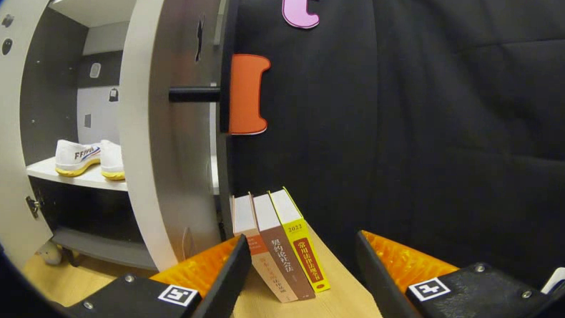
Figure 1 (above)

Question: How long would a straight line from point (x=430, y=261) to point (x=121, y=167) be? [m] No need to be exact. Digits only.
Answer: 0.44

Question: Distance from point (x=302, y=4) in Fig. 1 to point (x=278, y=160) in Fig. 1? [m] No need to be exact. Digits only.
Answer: 0.73

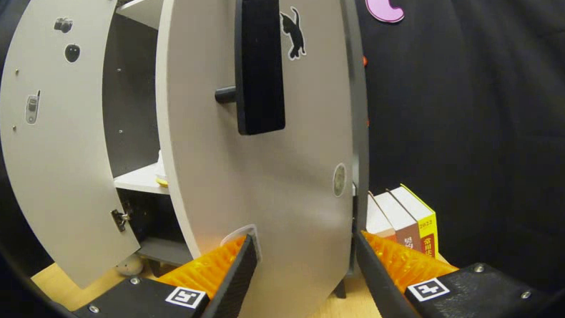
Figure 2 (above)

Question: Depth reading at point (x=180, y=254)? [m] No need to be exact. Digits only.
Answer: 0.49

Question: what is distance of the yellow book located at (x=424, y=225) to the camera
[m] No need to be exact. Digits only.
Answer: 0.34

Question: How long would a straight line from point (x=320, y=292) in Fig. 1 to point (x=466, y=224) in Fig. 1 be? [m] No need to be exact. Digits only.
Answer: 0.58

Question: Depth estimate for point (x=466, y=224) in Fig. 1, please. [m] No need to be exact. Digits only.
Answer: 0.60

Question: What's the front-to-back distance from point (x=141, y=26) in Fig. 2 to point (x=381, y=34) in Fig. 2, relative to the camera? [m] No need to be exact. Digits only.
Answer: 0.24

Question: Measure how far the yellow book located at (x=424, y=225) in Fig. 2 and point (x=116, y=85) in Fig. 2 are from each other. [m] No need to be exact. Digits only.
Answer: 0.72

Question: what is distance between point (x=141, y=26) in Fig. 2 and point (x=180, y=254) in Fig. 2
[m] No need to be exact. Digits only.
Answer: 0.68

